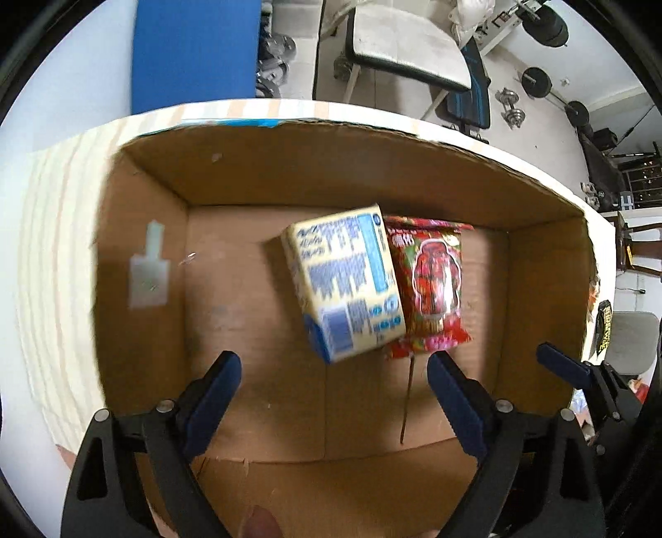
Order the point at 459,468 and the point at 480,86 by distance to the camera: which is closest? point at 459,468
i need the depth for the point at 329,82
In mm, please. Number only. 846
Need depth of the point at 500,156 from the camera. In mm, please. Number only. 107
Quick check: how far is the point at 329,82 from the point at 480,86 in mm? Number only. 796
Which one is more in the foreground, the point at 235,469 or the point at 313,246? point at 313,246
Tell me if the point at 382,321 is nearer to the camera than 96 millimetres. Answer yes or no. no
